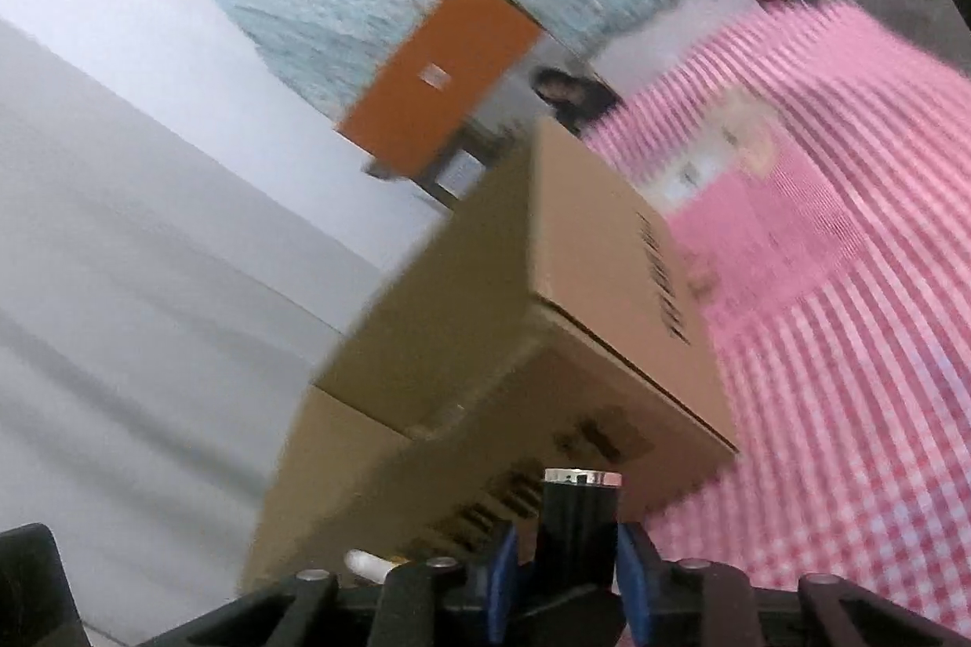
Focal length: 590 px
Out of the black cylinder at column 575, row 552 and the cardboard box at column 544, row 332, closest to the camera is the black cylinder.
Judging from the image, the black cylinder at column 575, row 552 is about 0.03 meters long.
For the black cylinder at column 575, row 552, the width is 0.02 meters.
